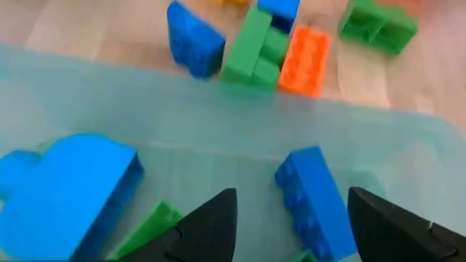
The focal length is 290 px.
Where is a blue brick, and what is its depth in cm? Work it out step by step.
Pixel: (315, 202)
Edges: (294, 151), (335, 260)
Apparent size = sqrt((335 - 294)^2 + (260 - 151)^2) = 116 px
Physical size: about 6.4 cm
Depth = focal length * physical size / apparent size = 290 * 6.4 / 116 = 16.0 cm
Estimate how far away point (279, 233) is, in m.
0.183
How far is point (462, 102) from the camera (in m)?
0.274
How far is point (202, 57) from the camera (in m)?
0.195
